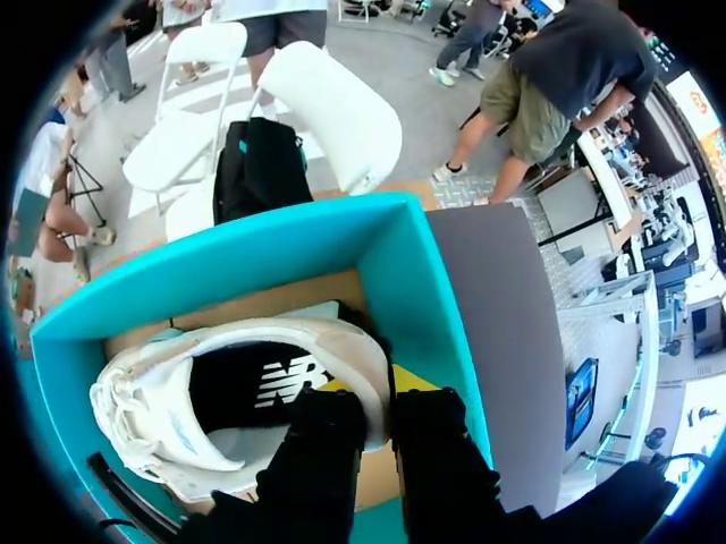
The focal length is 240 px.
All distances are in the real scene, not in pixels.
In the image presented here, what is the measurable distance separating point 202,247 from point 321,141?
37.1cm

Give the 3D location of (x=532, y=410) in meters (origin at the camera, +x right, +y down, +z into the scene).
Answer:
(0.251, 0.215, 0.285)

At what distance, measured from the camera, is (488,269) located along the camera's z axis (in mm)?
305

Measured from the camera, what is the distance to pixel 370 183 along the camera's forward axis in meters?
0.357

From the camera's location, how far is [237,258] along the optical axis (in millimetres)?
114

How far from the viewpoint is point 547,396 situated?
0.981 ft

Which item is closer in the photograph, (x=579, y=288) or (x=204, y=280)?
(x=204, y=280)

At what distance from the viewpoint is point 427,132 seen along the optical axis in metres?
1.394

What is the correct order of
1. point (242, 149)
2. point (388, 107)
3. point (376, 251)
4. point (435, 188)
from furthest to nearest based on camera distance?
point (435, 188), point (242, 149), point (388, 107), point (376, 251)

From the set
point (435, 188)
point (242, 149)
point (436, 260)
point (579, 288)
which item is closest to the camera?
point (436, 260)

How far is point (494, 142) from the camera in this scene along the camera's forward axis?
158.0 cm

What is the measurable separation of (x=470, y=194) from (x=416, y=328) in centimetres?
143.9

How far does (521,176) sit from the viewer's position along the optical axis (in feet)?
3.166

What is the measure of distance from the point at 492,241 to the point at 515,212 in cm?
9.2

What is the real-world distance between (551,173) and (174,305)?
6.436 ft

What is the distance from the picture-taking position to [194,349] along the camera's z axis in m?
0.090

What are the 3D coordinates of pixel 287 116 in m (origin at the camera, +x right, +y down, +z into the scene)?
(-0.531, -0.951, 1.085)

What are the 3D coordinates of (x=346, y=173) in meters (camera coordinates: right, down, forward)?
(-0.051, -0.166, 0.351)

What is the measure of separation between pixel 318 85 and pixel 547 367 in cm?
61.9

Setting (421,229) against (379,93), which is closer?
(421,229)

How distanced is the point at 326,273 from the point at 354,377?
149mm

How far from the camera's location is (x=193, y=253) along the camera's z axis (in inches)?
3.37

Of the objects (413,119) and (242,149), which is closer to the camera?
(242,149)
